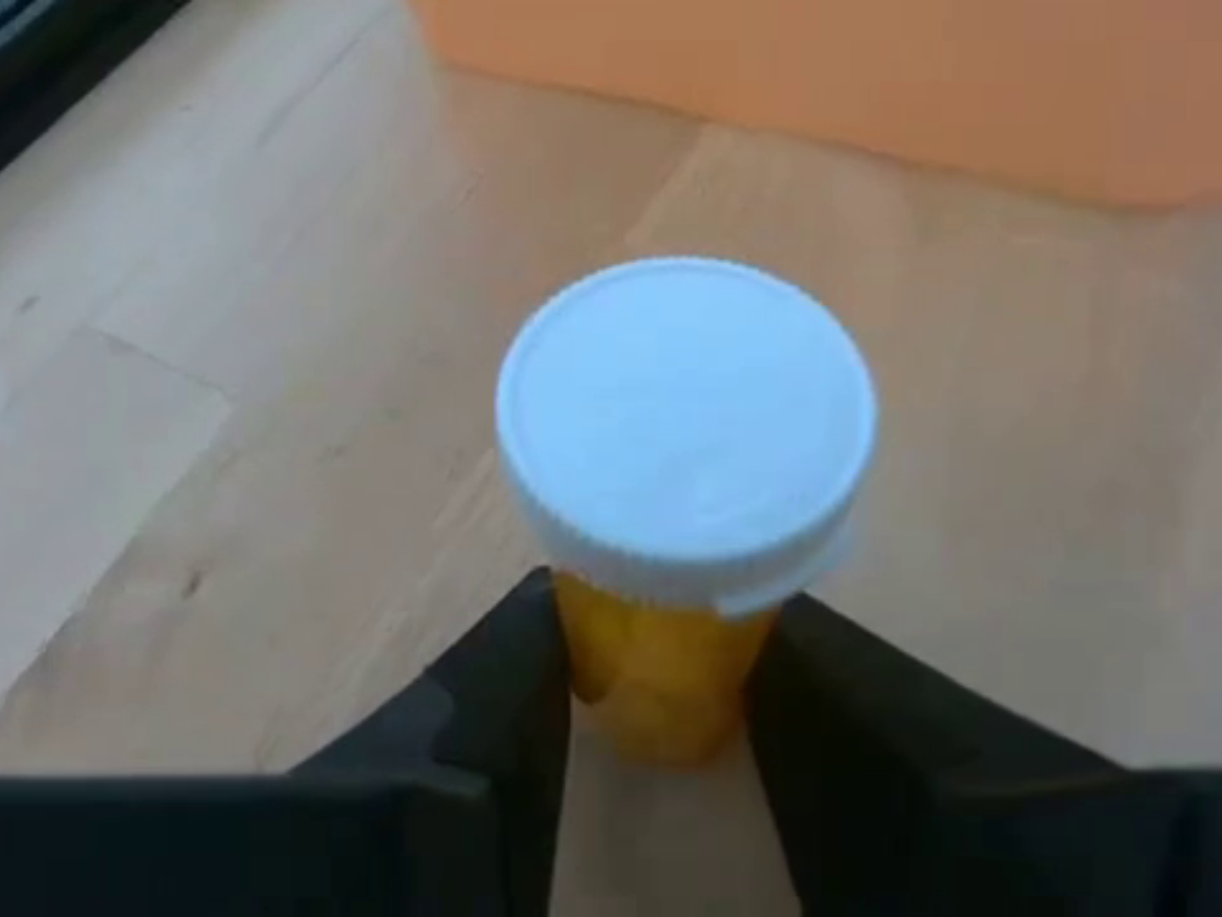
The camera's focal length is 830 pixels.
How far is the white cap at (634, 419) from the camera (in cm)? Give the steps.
True size ≈ 2.5 cm
Edges: (497, 390), (863, 469)
Size in the image = √((863 - 497)² + (469 - 390)²) = 374 px
Distance from the camera = focal length · true size / size in the image = 830 · 2.5 / 374 = 5.5 cm
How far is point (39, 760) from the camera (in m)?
0.119
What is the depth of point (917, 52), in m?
0.125
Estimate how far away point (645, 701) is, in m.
0.087
